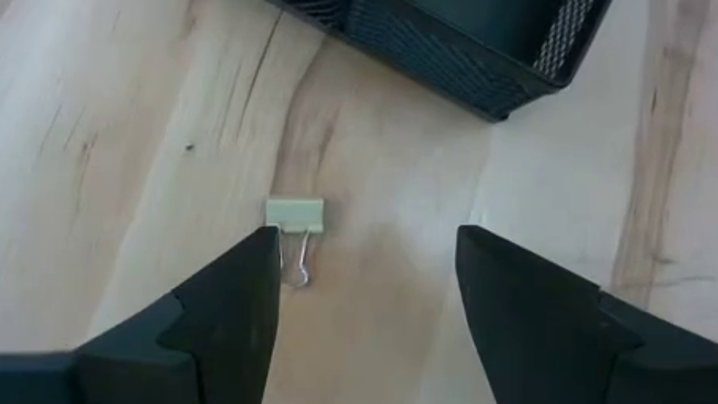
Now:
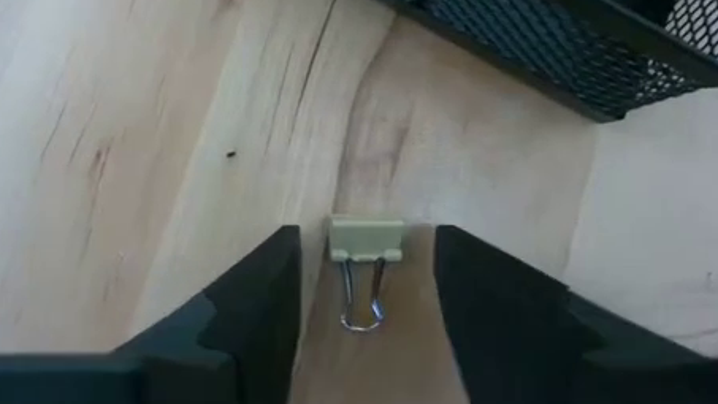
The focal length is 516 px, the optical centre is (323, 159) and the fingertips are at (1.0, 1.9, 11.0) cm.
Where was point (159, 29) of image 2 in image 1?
[135, 47]
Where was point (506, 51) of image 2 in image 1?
[411, 66]
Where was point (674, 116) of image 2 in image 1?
[555, 115]
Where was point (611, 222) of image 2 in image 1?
[501, 204]
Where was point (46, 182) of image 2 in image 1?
[44, 168]
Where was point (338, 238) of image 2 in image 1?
[273, 214]
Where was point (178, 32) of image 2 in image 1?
[150, 50]
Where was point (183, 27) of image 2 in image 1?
[154, 46]
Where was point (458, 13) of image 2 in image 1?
[371, 37]
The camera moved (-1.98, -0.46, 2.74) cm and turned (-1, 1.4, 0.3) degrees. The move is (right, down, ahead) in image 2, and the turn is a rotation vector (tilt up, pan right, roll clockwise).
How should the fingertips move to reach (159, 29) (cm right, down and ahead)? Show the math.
Same point in image 1: (135, 47)
Lens distortion: small
With the camera's turn undone = (135, 47) rotated by (1, -1.4, -0.3) degrees = (119, 37)
Disparity in x = 119 − 159 = -40 px
Pixels from centre = 119 − 323 = -204 px
Depth = (focal length × move right − pixels from centre × move ahead) ÷ disparity = (516 × (-1.98) − (-204) × 2.74) ÷ (-40) = (-1021.68 − (-558.96)) ÷ (-40) = -462.72 ÷ (-40) = 11.6 cm
Right of the camera = (x − centre x) × depth ÷ focal length = (159 − 323) × 11.6 ÷ 516 = -3.7 cm
Down from the camera = (y − centre y) × depth ÷ focal length = (29 − 159) × 11.6 ÷ 516 = -2.9 cm
From the fingertips = (right, down, depth) − fingertips = (-3.7, -2.9, 11.6) − (1.0, 1.9, 11.0) = (-4.7, -4.8, 0.6) cm
Would the fingertips close on that exact spot? no
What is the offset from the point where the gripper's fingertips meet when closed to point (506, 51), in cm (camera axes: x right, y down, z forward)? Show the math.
Same point in image 1: (411, 66)
Lens distortion: small
With the camera's turn undone = (411, 66) rotated by (1, -1.4, -0.3) degrees = (398, 57)
Disparity in x = 398 − 506 = -108 px
Pixels from centre = 398 − 323 = 75 px
Depth = (focal length × move right − pixels from centre × move ahead) ÷ disparity = (516 × (-1.98) − 75 × 2.74) ÷ (-108) = (-1021.68 − 205.5) ÷ (-108) = -1227.18 ÷ (-108) = 11.4 cm
Right of the camera = (x − centre x) × depth ÷ focal length = (506 − 323) × 11.4 ÷ 516 = 4.0 cm
Down from the camera = (y − centre y) × depth ÷ focal length = (51 − 159) × 11.4 ÷ 516 = -2.4 cm
From the fingertips = (right, down, depth) − fingertips = (4.0, -2.4, 11.4) − (1.0, 1.9, 11.0) = (3.0, -4.3, 0.4) cm
Would the fingertips close on that exact spot? no
